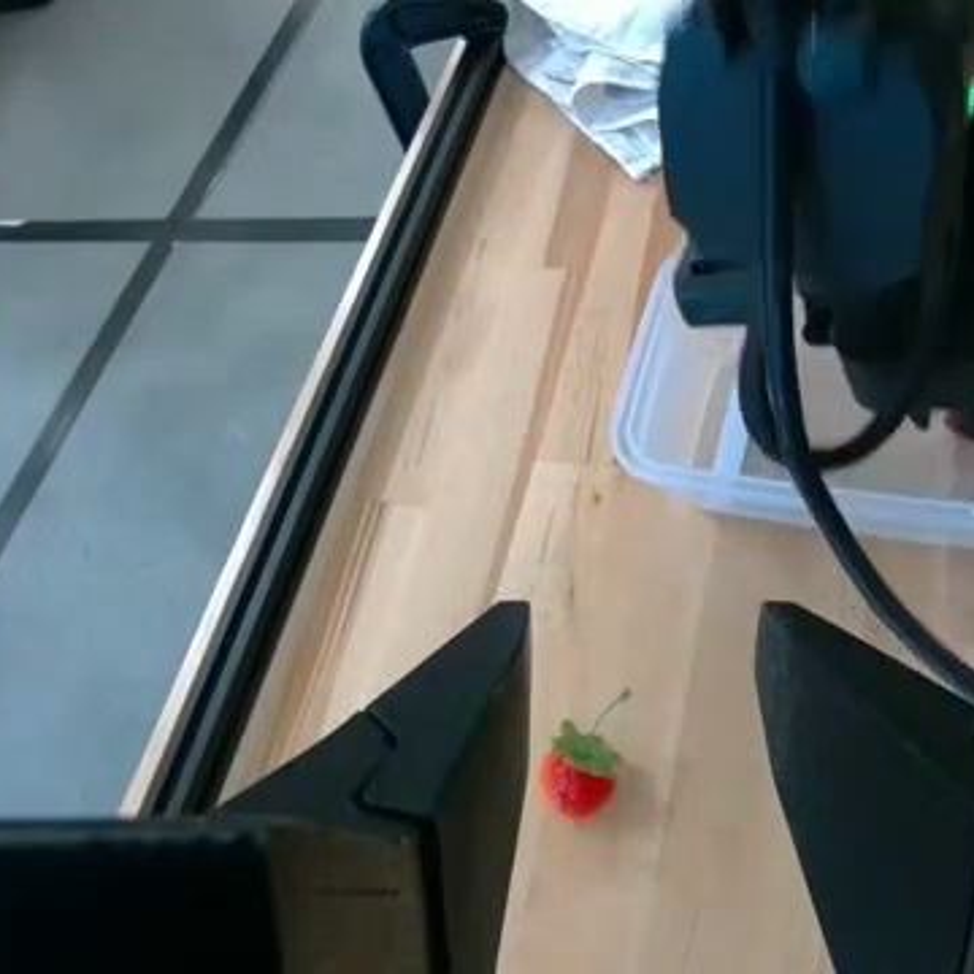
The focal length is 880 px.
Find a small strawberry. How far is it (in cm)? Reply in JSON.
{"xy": [583, 758], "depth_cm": 32.2}
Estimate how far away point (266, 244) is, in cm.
193.8
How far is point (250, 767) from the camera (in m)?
0.360
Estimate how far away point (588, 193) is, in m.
0.481
